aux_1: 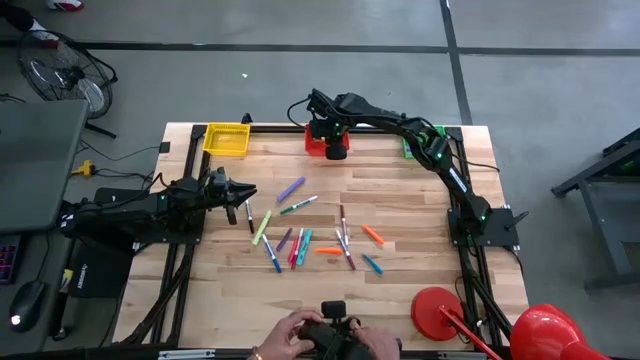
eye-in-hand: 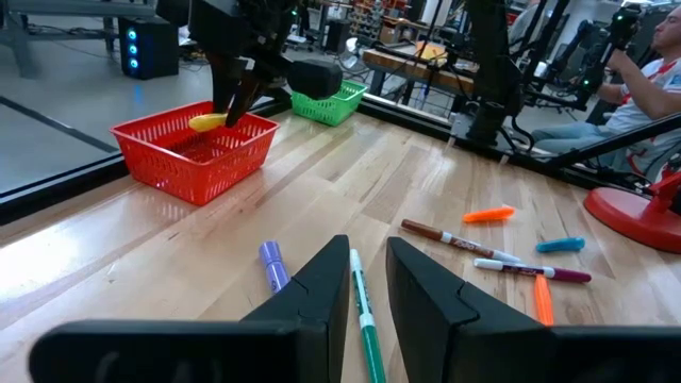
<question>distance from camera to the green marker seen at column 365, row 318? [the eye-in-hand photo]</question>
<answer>0.26 m</answer>
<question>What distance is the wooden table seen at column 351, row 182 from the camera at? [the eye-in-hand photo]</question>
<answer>0.48 m</answer>
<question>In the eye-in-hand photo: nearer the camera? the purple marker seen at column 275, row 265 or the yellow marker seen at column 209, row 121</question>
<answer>the purple marker</answer>
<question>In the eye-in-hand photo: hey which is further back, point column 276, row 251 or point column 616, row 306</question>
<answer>point column 616, row 306</answer>
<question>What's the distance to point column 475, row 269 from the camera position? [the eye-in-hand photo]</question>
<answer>0.36 m</answer>
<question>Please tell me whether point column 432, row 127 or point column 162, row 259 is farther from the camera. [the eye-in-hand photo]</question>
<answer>point column 432, row 127</answer>
